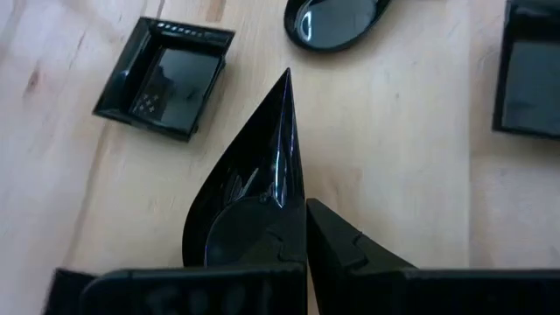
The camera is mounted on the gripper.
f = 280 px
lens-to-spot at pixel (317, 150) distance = 0.14 metres
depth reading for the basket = not in frame
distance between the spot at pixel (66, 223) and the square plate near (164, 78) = 0.10 metres
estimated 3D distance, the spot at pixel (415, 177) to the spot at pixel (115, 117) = 0.15 metres
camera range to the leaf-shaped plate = 0.12 metres
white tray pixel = no white tray in view
